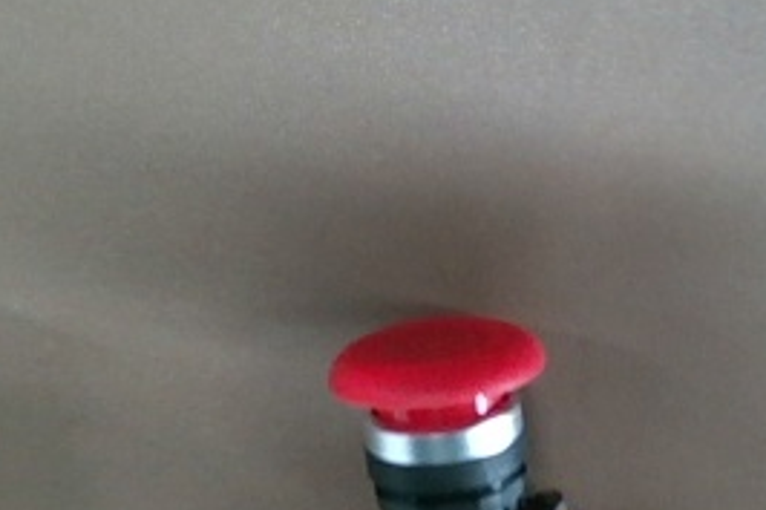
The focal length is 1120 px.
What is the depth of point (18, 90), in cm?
21.3
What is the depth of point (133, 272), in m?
0.221
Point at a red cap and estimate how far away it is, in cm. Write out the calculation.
Pixel: (430, 376)
Endpoints: (329, 374), (537, 374)
Span in pixels = 537 - 329 = 208 px
Physical span ≈ 3.7 cm
Depth = focal length * physical span / span in pixels = 1120 * 3.7 / 208 = 19.9 cm
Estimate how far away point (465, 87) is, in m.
0.208
